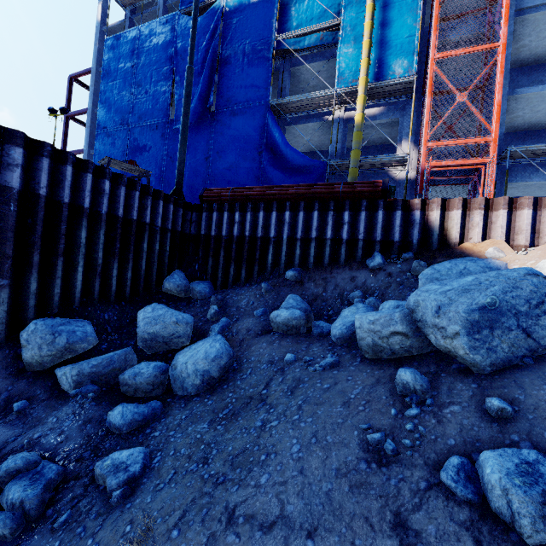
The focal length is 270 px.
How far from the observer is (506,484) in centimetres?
183

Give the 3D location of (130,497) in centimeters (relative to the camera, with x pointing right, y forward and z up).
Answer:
(-172, 329, -271)

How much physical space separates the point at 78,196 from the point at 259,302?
5.61 meters

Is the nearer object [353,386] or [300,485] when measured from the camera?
[300,485]

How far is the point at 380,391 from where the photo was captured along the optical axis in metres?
3.43

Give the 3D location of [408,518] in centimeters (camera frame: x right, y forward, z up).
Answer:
(104, 210, -189)

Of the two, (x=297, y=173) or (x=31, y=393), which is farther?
(x=297, y=173)

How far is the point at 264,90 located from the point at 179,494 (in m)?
19.5

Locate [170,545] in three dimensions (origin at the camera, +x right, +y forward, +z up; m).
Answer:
(-0.96, 2.54, -2.54)

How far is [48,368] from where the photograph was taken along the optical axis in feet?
19.1

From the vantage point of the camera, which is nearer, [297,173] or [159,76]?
[297,173]

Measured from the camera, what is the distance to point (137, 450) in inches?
150

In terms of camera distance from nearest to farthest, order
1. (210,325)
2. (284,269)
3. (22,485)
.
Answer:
(22,485) → (210,325) → (284,269)

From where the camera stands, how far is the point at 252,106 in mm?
17172

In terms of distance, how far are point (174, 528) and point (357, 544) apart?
1780 millimetres

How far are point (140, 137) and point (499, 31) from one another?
21964 mm

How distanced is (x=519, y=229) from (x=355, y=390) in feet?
22.3

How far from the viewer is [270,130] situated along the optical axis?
1625cm

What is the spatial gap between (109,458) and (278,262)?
7.02 metres

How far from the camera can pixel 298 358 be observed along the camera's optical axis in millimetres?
5016

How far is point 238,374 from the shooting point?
5.14m

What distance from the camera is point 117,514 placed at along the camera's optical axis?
313 cm

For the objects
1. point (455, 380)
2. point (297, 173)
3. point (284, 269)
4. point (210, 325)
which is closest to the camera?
point (455, 380)
